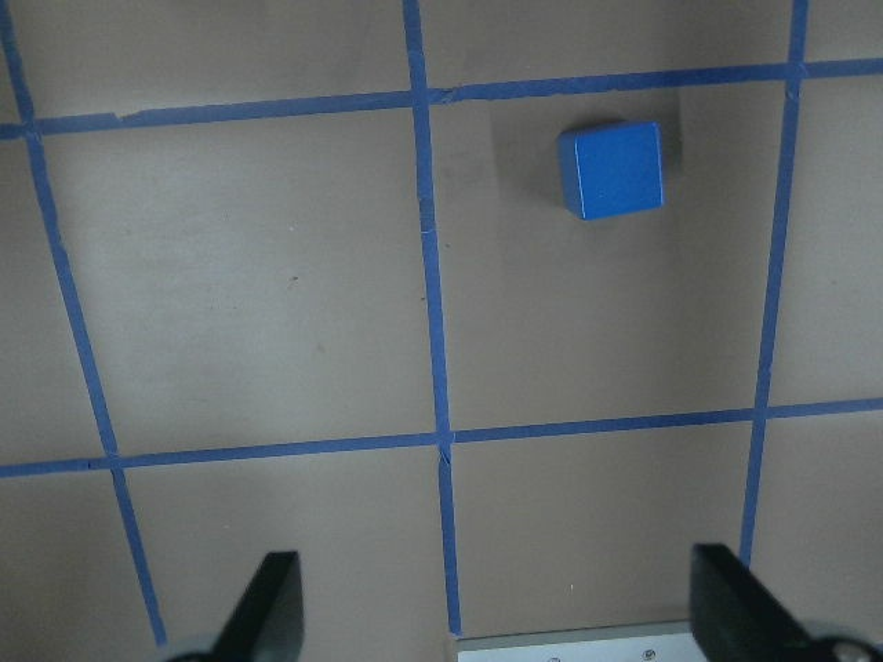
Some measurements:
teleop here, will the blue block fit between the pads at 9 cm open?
Yes.

